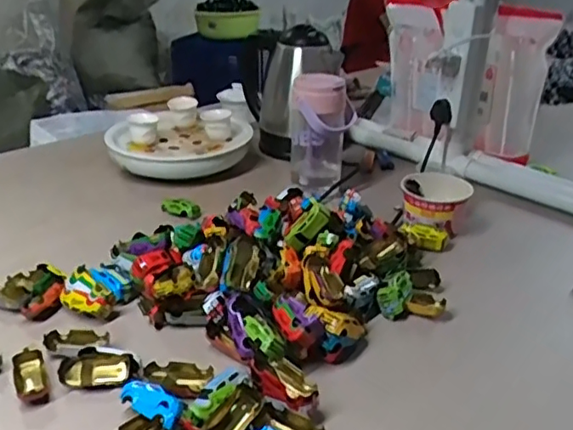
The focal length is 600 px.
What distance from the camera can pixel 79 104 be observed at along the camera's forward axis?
92.53 inches

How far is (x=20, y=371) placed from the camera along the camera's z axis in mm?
589

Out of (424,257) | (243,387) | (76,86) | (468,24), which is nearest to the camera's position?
(243,387)

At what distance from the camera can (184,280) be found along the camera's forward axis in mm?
661

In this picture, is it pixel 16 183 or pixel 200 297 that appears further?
pixel 16 183

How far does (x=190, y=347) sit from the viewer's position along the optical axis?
631mm

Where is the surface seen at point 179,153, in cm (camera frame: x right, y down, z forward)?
(-17.9, -10.4, 101.0)

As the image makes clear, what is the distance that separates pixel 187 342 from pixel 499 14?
2.263 ft

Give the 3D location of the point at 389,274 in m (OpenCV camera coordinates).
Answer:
(0.122, 0.070, 0.709)

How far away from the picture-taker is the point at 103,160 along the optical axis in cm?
96.2

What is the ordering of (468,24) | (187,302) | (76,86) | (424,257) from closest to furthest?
(187,302) < (424,257) < (468,24) < (76,86)

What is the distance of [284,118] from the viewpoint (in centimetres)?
105.5

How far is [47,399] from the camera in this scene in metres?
0.554

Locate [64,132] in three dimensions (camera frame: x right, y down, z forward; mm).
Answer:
(-547, -202, 1478)

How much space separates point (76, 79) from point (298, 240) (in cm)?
190.6

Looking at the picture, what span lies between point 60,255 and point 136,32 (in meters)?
1.860

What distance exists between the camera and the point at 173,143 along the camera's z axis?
1.039 metres

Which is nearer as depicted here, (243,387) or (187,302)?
(243,387)

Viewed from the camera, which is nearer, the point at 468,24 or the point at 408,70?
the point at 468,24

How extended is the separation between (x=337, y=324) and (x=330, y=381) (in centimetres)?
5.6

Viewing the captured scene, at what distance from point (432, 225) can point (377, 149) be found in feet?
1.081

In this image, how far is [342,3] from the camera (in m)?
2.652

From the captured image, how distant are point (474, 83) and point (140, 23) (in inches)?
69.57
